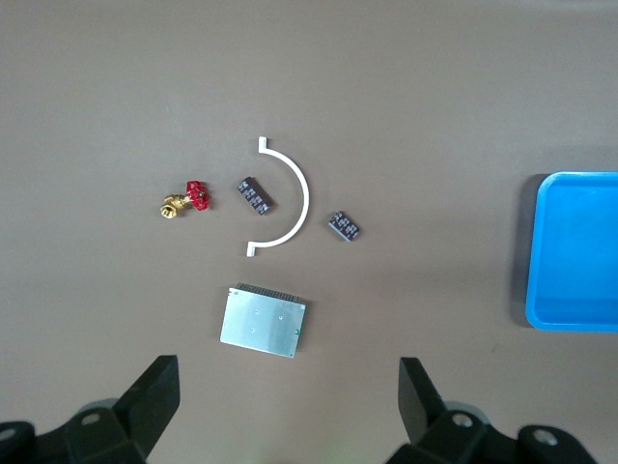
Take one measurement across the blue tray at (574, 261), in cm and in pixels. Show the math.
True span ~ 26.0 cm
Edges: (572, 172), (572, 330)
Span in the image = 330 - 172 = 158 px
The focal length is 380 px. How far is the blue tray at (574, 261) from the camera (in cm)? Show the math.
Distance = focal length * true span / span in the image = 380 * 26.0 / 158 = 62.5 cm
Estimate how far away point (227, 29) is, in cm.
59.5
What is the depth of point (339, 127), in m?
0.61
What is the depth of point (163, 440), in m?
0.71
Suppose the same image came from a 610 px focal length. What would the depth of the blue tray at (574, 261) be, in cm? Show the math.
Distance = focal length * true span / span in the image = 610 * 26.0 / 158 = 100.4 cm
